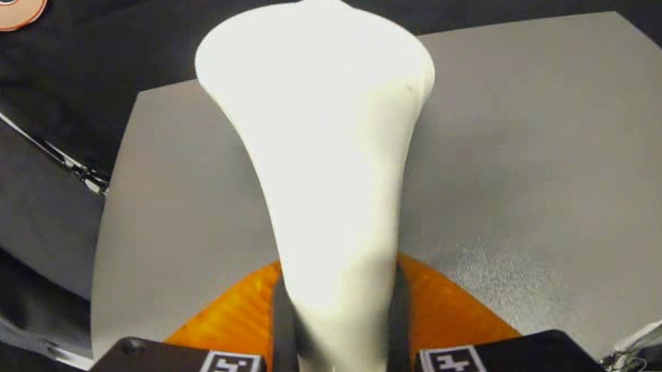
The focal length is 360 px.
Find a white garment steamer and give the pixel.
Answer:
(332, 168)

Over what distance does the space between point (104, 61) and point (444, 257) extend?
2.905 ft

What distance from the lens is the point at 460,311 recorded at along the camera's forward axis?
0.341 feet

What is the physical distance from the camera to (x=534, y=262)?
20.6 cm

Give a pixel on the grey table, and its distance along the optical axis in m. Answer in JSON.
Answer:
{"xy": [565, 168], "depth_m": 0.237}

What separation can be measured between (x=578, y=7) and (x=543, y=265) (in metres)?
1.052

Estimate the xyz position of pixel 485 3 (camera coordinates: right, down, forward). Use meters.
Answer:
(0.404, -0.519, 0.760)

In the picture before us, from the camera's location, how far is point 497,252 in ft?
0.704

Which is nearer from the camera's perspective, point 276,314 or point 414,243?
point 276,314

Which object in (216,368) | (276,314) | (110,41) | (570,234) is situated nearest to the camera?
(216,368)

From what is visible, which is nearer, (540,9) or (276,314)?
(276,314)

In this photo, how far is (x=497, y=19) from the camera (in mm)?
808

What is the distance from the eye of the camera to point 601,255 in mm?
196

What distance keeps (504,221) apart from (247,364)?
20.3 cm

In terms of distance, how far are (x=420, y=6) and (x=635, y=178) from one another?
72.4cm

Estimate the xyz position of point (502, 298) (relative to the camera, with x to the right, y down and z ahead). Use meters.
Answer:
(0.102, 0.084, 0.198)

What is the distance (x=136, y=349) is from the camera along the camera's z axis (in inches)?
2.89

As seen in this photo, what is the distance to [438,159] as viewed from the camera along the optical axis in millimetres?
259

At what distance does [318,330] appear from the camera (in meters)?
0.114
